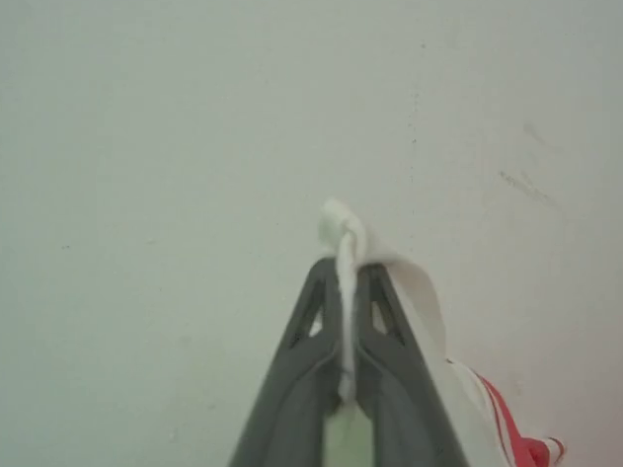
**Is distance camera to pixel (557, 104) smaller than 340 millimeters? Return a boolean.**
True

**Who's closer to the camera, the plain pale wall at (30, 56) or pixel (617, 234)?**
The plain pale wall at (30, 56).

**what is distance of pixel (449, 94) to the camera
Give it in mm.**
194 millimeters.

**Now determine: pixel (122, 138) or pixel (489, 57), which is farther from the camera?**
Pixel (489, 57).

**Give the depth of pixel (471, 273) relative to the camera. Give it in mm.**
199 millimeters.

